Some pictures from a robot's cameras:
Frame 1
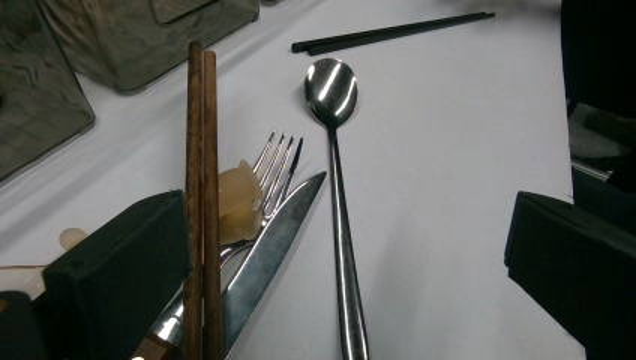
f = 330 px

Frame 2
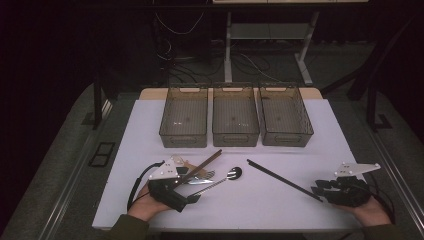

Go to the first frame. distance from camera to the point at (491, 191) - 0.19 m.
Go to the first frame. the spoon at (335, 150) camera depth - 0.19 m.
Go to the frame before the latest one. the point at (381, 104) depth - 0.23 m.
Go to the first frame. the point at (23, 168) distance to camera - 0.16 m.
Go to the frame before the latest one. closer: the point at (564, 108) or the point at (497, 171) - The point at (497, 171).
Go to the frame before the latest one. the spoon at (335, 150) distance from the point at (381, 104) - 0.06 m.
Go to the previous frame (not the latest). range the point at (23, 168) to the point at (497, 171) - 0.26 m.
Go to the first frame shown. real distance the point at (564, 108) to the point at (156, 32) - 0.30 m.
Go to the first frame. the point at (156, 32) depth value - 0.20 m.
